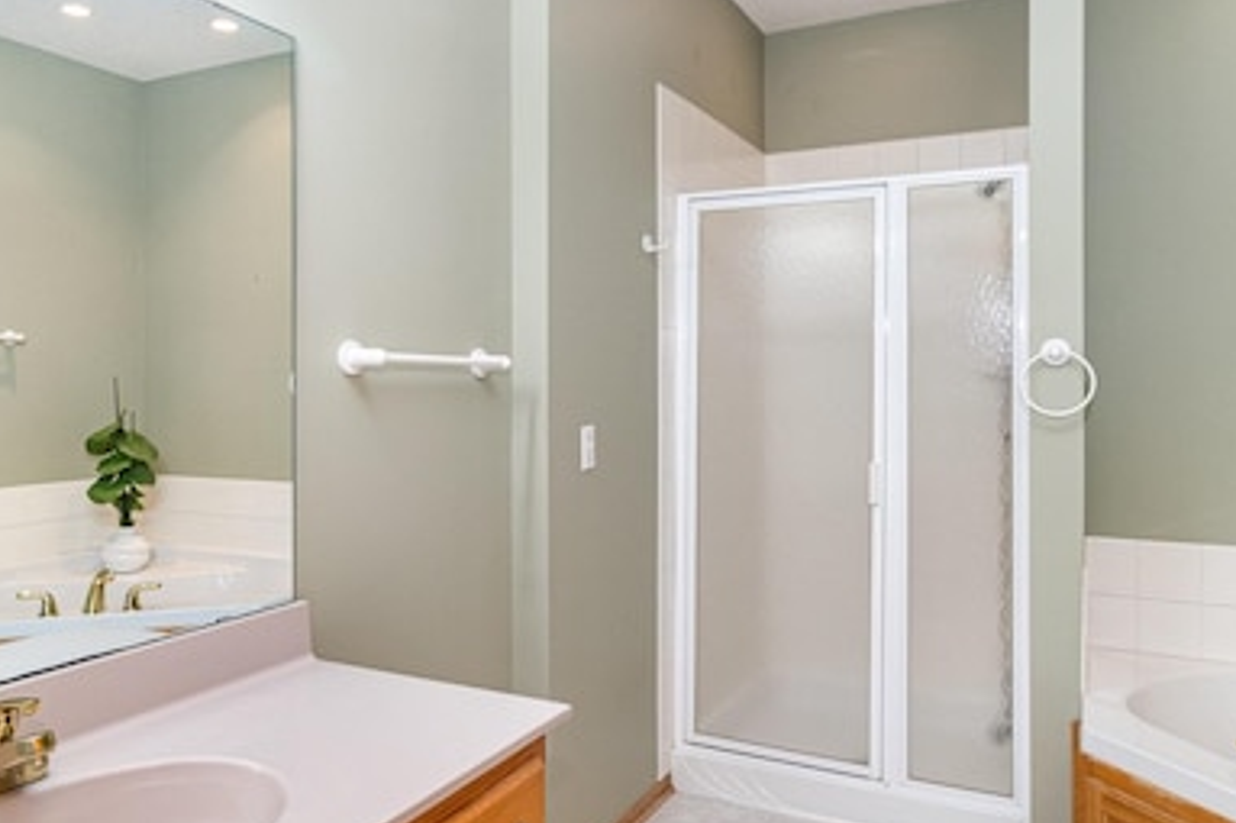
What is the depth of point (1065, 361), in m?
2.348
